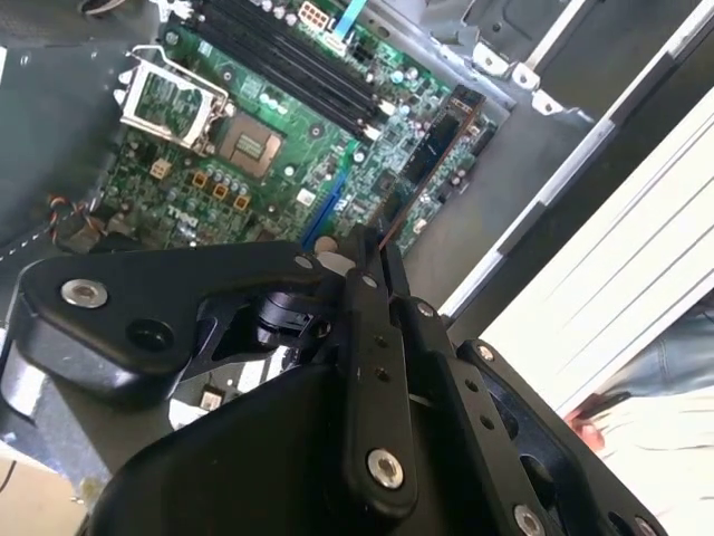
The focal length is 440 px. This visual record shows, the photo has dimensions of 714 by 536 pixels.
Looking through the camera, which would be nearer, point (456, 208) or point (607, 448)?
point (456, 208)

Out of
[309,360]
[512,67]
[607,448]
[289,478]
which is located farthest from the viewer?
[607,448]

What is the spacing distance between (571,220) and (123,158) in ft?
1.076

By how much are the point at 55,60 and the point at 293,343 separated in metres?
0.218

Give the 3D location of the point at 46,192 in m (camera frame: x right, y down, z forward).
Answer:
(-0.204, -0.049, 0.287)

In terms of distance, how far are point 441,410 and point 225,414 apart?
0.134ft

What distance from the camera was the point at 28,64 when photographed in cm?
20.4

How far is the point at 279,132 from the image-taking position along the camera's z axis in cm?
34.3

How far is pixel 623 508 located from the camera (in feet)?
0.260

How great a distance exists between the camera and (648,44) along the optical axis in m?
0.233

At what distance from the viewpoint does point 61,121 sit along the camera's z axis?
259 millimetres

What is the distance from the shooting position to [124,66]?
296 mm

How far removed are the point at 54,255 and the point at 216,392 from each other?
0.507 feet

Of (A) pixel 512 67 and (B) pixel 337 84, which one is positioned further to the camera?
(B) pixel 337 84

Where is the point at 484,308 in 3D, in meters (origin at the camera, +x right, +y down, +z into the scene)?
(0.069, 0.022, 0.237)

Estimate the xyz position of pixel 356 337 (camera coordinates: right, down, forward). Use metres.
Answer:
(0.000, 0.014, 0.090)

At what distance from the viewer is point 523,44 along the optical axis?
0.330 m

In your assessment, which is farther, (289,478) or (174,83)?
(174,83)

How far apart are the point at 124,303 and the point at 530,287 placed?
41.4 cm

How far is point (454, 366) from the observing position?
9.3cm

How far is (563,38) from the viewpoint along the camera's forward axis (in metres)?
0.325

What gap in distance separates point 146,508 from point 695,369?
1000 mm

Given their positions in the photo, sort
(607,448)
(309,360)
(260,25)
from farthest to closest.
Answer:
1. (607,448)
2. (260,25)
3. (309,360)
